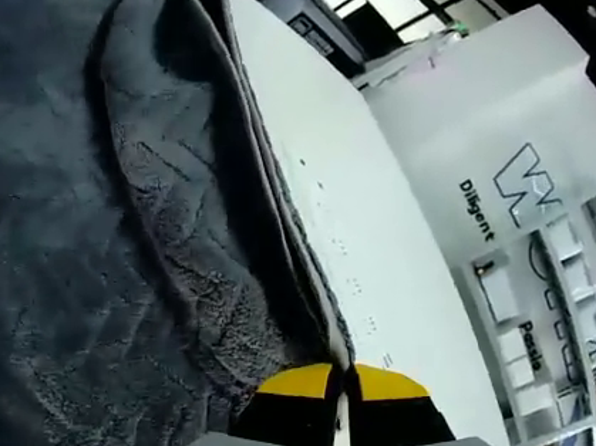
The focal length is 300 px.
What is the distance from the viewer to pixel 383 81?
2.167 meters

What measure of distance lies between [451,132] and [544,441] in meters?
2.506

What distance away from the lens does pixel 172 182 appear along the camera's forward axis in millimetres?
134

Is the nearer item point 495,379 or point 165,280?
point 165,280

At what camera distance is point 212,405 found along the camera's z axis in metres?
0.110

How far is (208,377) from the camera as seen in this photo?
0.116 meters

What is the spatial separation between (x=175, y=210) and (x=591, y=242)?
2.718 m

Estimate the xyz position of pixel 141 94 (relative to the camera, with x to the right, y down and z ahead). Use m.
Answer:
(-0.088, -0.070, 0.138)

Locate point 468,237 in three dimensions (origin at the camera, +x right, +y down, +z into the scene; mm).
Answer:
(1361, 120, 2122)

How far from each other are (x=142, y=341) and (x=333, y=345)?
79 mm

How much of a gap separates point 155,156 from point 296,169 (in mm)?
198

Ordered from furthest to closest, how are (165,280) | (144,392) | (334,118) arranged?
(334,118)
(165,280)
(144,392)

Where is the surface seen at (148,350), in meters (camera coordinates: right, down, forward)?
(-0.063, 0.052, 0.105)

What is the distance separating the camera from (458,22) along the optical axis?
2.476m

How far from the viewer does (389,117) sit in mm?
2291

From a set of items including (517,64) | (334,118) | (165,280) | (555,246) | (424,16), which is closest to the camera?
(165,280)

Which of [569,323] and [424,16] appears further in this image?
[424,16]

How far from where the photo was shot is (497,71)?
71.51 inches

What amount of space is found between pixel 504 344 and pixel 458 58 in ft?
7.509

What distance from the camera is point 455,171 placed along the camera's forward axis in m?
2.178

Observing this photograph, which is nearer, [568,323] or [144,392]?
[144,392]

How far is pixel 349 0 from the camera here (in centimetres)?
324.0

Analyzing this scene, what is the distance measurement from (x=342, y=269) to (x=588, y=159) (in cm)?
266.1
